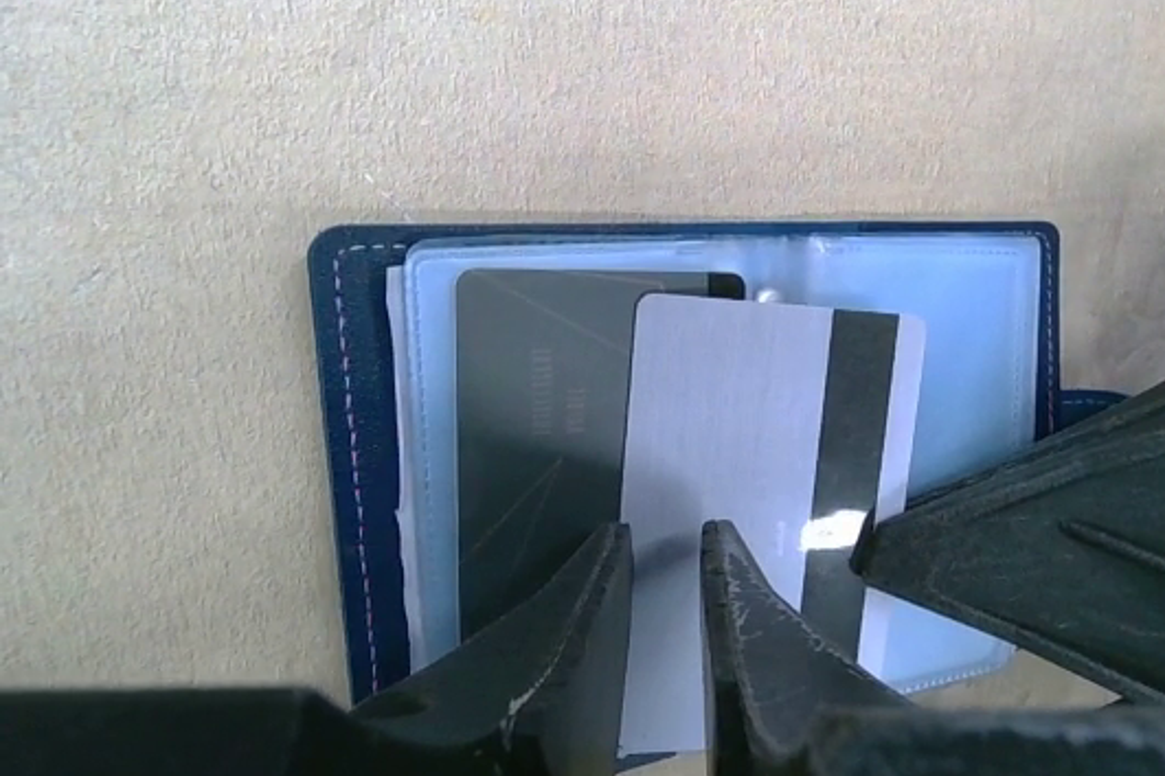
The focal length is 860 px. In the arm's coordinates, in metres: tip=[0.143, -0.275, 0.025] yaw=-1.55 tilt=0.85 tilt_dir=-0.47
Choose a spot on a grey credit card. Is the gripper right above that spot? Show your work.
Grey credit card: pixel (543, 334)
Spot straight below the gripper: (653, 534)
Offset right in the picture ≈ -0.019 m
Offset up in the picture ≈ 0.035 m
Picture right, in the arm's axes = (cos(yaw), sin(yaw)) = (cos(-1.55), sin(-1.55)) = (0.021, -1.000)
Picture up, in the arm's axes = (-sin(yaw), cos(yaw)) = (1.000, 0.021)
Move = offset right × picture right + offset up × picture up = -0.019 × (0.021, -1.000) + 0.035 × (1.000, 0.021) = (0.035, 0.020) m
Goal = tip + move = (0.143, -0.275) + (0.035, 0.020) = (0.178, -0.255) m
Length of the move = √(0.035² + 0.020²) = 0.040 m
Lined up (within 0.02 m)? 0.040 ≥ 0.02, so no
